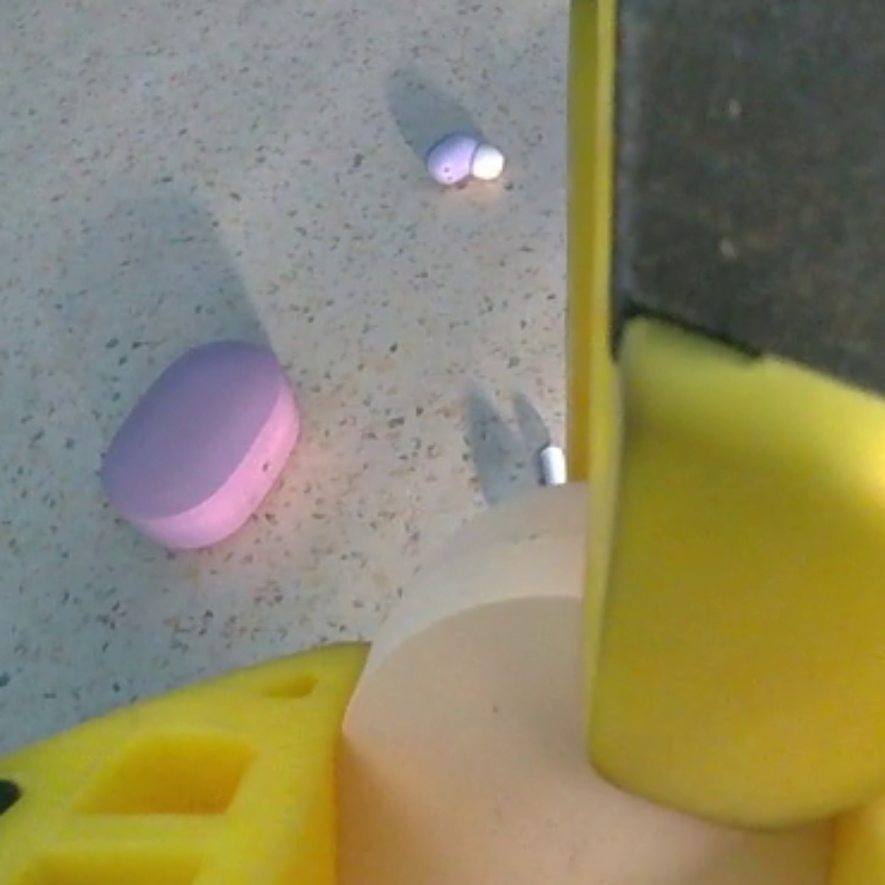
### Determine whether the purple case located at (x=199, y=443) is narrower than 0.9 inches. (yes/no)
No

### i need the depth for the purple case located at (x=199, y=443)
0.250 meters

